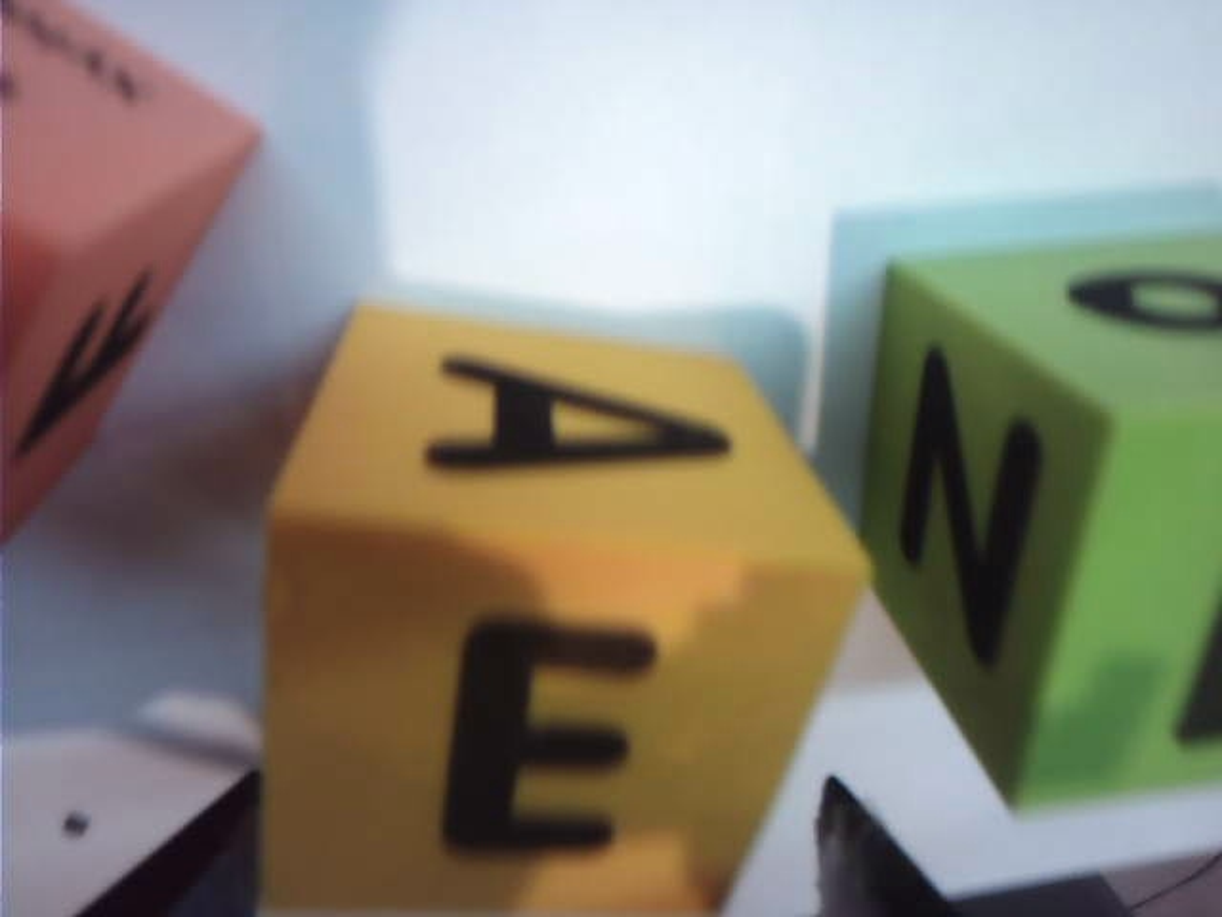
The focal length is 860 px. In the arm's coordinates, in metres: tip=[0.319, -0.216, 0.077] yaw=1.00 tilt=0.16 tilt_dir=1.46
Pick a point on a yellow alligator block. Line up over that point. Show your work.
Yellow alligator block: pixel (554, 612)
Going straight down, the gripper lands at: (542, 808)
Error right in the image ≈ 0.001 m
Error up in the image ≈ 0.032 m
Image right, in the arm's axes = (cos(yaw), sin(yaw)) = (cos(1.00), sin(1.00)) = (0.540, 0.841)
Image up, in the arm's axes = (-sin(yaw), cos(yaw)) = (-0.841, 0.540)
Move = error right × image right + error up × image up = 0.001 × (0.540, 0.841) + 0.032 × (-0.841, 0.540) = (-0.026, 0.018) m
Goal = tip + move = (0.319, -0.216) + (-0.026, 0.018) = (0.293, -0.198) m
Distance to move = √((-0.026)² + 0.018²) = 0.032 m
Lined up already (within 0.02 m)? 0.032 ≥ 0.02, so no
